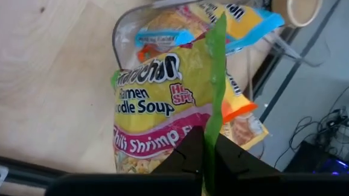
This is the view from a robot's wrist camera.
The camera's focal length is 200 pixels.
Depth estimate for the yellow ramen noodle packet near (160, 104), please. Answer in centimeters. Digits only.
11.6
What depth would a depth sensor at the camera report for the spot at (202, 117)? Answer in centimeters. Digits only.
9.8
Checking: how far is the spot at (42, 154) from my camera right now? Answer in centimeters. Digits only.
27.3
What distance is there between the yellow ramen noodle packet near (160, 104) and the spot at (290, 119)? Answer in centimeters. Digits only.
207.7
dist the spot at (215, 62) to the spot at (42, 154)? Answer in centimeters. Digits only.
28.8
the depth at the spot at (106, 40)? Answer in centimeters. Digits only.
26.5
